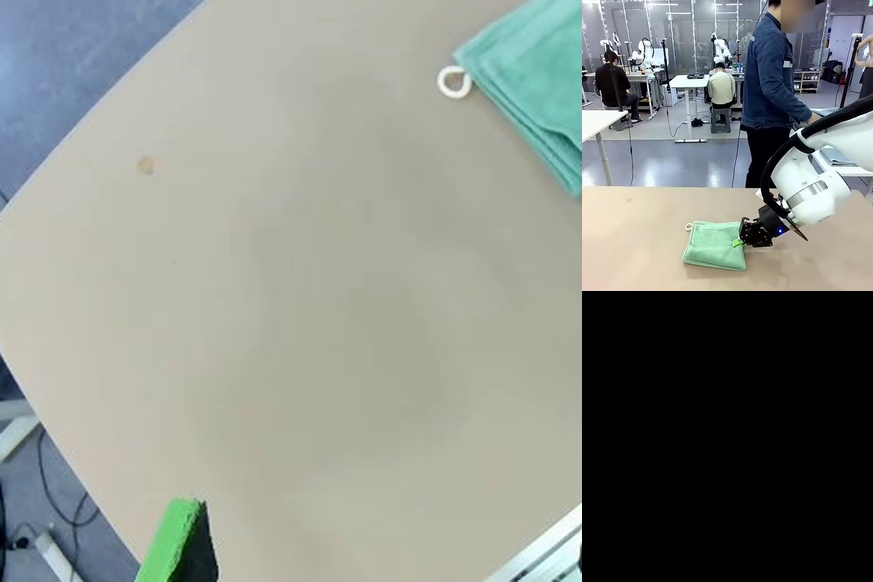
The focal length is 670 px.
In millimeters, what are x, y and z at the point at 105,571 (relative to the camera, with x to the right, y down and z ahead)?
(-519, 736, 1636)

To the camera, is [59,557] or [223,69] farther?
[59,557]

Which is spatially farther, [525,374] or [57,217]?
[57,217]

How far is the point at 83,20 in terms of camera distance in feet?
5.941

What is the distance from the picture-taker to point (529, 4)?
53.5cm

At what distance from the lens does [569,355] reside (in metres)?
0.510

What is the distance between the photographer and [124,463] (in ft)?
2.061

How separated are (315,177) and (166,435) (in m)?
0.277

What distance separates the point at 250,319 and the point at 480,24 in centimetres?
34.0

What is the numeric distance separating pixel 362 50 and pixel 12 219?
41.4 centimetres

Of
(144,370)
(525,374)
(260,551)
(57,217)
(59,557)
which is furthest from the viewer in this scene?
(59,557)

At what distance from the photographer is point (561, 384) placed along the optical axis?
1.673 ft

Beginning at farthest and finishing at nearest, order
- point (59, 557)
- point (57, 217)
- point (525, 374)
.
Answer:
point (59, 557), point (57, 217), point (525, 374)

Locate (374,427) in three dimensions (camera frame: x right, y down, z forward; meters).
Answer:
(0.069, 0.116, 0.556)

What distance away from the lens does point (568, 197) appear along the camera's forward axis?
521 mm

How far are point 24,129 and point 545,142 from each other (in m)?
1.696

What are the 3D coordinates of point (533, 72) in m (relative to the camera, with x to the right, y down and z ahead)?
(0.202, -0.191, 0.525)

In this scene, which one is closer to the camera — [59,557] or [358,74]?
[358,74]

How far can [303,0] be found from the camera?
613 millimetres

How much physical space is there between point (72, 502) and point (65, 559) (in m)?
0.163

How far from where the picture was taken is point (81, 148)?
67.6 cm

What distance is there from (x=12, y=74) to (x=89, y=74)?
31.9 cm

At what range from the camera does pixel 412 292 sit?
55.6cm
